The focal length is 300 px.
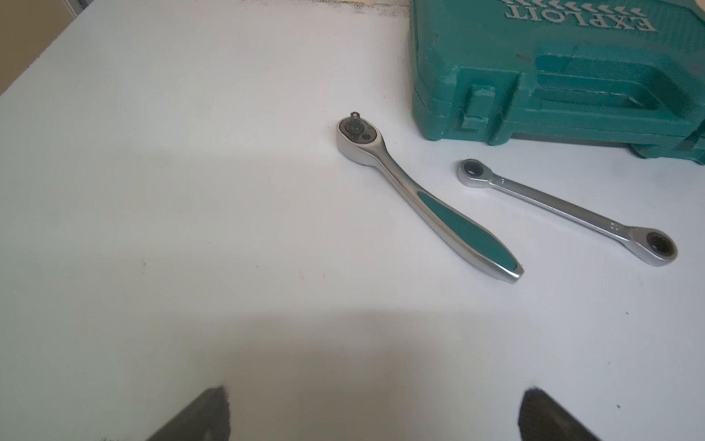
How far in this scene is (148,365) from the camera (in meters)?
0.152

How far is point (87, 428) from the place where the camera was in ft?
0.454

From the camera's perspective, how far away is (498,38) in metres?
0.203

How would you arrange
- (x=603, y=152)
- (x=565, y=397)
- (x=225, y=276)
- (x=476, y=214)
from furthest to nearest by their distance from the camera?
(x=603, y=152), (x=476, y=214), (x=225, y=276), (x=565, y=397)

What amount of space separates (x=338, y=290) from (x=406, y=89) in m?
0.184

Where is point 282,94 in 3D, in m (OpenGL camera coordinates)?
(-0.058, 0.100, -0.267)

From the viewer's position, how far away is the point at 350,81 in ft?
0.913

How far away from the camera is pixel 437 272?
0.177 meters

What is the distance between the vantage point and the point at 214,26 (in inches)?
12.88

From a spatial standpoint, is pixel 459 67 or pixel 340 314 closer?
pixel 340 314

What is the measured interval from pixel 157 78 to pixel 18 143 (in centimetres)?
10.2

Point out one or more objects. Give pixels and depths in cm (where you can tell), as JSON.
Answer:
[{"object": "green tool case", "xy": [590, 58], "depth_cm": 20.4}, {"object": "ratchet", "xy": [425, 199], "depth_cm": 19.1}, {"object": "ring wrench", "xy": [566, 210]}]

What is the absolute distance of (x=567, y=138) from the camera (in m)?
0.230

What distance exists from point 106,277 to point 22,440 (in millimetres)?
72

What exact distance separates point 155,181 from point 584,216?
28.7 centimetres

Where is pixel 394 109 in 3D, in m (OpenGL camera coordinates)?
(0.037, 0.086, -0.255)

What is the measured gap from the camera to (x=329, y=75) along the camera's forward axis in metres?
0.284

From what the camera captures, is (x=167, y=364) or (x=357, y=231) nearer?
(x=167, y=364)
